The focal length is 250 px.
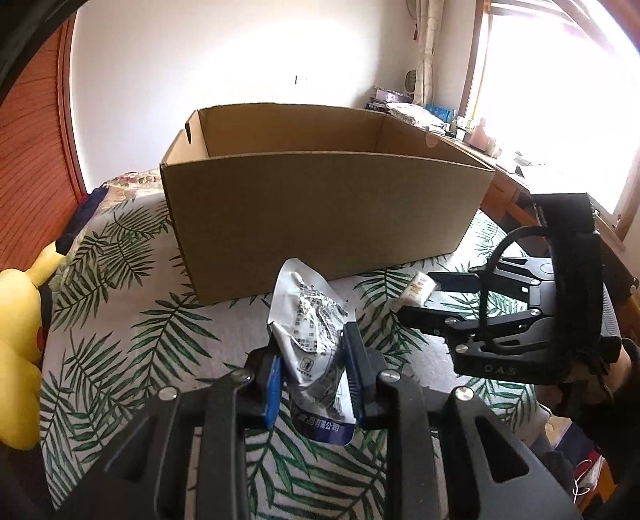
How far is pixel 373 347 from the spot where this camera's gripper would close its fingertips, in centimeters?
7.1

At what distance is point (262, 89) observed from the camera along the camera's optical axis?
58.04 inches

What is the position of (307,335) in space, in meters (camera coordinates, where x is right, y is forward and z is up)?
(-0.005, 0.101, -0.029)

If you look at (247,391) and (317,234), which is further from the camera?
(317,234)

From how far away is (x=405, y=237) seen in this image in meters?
0.219

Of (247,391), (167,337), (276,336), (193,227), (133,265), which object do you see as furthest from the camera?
(133,265)

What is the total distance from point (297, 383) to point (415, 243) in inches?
7.48

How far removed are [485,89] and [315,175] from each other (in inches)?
82.49

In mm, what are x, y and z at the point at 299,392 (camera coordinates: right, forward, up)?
(-8, 94, -53)

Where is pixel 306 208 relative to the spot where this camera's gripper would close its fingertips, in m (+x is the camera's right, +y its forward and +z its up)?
(-0.007, 0.023, 0.072)

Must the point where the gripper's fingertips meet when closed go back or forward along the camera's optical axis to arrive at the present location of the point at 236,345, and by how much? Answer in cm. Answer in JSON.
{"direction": "forward", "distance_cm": 3.6}

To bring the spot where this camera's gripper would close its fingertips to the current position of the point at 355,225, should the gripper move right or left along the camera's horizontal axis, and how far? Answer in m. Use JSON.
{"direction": "right", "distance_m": 0.028}

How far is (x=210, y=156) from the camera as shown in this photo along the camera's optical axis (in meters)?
0.301

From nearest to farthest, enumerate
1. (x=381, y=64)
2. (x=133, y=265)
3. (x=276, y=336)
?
1. (x=276, y=336)
2. (x=133, y=265)
3. (x=381, y=64)

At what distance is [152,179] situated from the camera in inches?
33.76

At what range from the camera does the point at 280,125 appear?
0.308 m

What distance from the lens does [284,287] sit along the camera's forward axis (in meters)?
0.115

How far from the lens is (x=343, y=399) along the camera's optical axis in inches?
3.90

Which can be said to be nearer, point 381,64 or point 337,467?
point 337,467

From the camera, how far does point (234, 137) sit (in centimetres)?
29.5

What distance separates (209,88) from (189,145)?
5.806ft

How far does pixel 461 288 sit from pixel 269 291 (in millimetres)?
167

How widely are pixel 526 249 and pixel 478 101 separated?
118.7 cm

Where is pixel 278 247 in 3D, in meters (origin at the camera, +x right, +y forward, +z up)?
(-0.028, 0.171, 0.013)

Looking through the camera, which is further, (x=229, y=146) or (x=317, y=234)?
(x=229, y=146)

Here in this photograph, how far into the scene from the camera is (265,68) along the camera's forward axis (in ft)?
4.458

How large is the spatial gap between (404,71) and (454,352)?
8.377 feet
